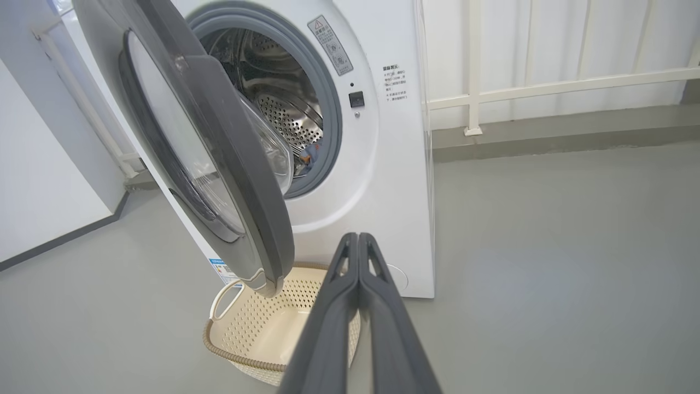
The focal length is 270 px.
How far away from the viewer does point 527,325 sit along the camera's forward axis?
50.6cm

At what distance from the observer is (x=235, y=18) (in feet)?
1.255

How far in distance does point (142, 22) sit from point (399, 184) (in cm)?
37.1

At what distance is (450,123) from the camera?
3.978ft

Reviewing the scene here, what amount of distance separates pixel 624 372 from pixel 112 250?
168.6 cm

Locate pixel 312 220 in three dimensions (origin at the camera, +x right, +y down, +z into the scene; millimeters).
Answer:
(-77, 48, 564)

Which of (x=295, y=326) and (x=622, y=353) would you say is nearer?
(x=622, y=353)

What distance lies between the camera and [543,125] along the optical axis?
3.695ft

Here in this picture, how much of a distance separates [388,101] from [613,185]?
2.957 feet

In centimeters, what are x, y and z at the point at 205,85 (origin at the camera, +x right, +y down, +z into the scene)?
(-9.7, -7.5, 17.8)

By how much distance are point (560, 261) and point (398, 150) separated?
0.513 m

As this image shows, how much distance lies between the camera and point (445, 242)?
0.759 metres

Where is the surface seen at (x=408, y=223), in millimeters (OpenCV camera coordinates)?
(109, 48, 490)

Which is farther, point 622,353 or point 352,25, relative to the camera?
point 622,353

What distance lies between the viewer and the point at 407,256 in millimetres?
533

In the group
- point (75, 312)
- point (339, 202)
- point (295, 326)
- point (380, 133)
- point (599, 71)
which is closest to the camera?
point (380, 133)

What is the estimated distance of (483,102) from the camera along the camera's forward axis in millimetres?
1121

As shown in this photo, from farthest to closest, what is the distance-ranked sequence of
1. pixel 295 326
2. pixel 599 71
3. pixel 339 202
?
pixel 599 71 > pixel 295 326 > pixel 339 202

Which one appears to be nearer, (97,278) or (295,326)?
(295,326)

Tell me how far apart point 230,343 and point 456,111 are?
117.6 centimetres

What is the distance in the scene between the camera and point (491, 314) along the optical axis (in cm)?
54.3

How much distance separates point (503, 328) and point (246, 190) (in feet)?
1.801

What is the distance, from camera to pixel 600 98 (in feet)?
3.520
